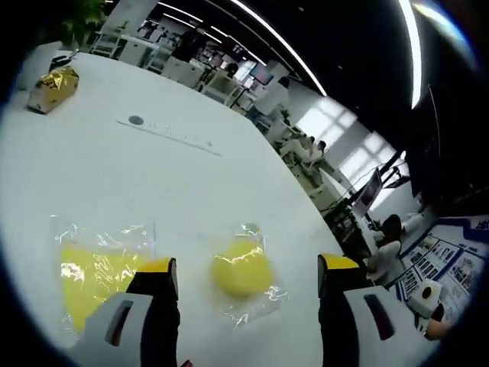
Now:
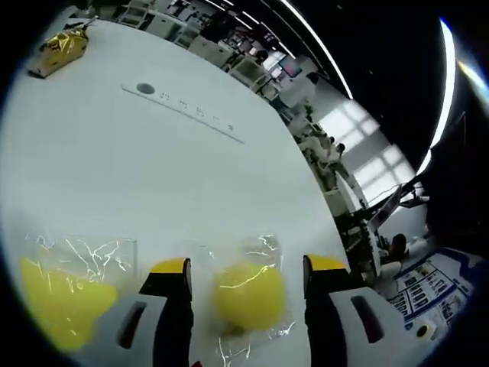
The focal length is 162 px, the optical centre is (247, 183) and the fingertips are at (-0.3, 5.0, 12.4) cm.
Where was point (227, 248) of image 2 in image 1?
[218, 237]
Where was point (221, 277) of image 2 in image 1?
[217, 257]
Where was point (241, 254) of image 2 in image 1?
[231, 238]
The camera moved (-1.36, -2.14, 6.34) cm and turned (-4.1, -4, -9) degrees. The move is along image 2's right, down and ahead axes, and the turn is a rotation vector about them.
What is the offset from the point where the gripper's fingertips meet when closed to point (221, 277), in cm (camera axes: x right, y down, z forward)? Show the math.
Same point in image 1: (217, 257)
Lens distortion: too large to triangulate
Depth by eye: about 15.5 cm
Right of the camera: about -2.8 cm
Down from the camera: about 10.4 cm
From the fingertips = (right, down, depth) - fingertips = (-2.8, 10.4, 15.5) - (-0.3, 5.0, 12.4) = (-2.5, 5.4, 3.1) cm
Between the fingers? no
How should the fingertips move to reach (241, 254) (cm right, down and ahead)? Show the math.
Same point in image 1: (231, 238)
Lens distortion: too large to triangulate
Depth by eye: about 19.4 cm
Right of the camera: about -0.9 cm
Down from the camera: about 9.0 cm
From the fingertips = (right, down, depth) - fingertips = (-0.9, 9.0, 19.4) - (-0.3, 5.0, 12.4) = (-0.6, 4.0, 7.0) cm
Between the fingers? no
